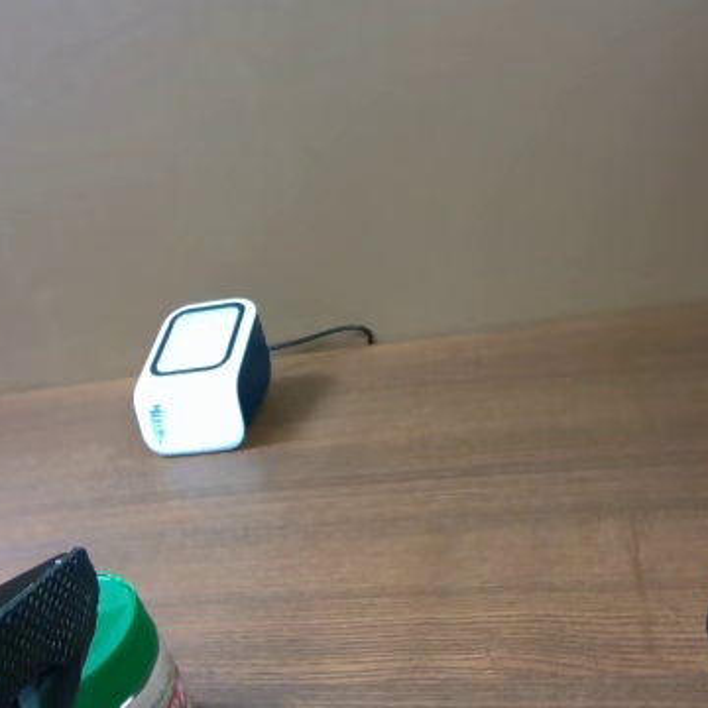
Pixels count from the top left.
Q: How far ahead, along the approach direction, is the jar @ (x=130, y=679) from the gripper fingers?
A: 87 millimeters.
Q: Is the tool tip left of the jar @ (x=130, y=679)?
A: No.
